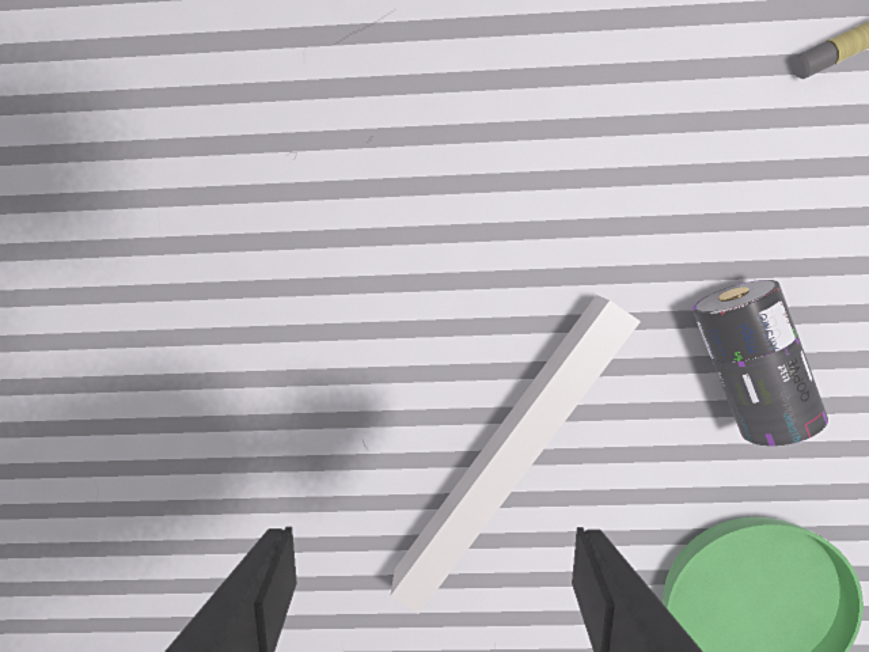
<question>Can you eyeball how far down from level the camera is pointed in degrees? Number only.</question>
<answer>80</answer>
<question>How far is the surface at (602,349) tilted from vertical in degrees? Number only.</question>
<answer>90</answer>
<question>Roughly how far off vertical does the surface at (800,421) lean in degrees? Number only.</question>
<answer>90</answer>
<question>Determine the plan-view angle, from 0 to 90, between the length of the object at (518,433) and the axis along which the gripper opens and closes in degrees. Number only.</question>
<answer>56</answer>
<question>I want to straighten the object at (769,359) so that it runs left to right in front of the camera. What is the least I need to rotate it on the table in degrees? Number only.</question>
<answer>65</answer>
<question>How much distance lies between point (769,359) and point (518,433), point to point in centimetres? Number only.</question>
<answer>10</answer>
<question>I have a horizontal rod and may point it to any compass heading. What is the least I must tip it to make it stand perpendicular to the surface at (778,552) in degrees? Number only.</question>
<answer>90</answer>
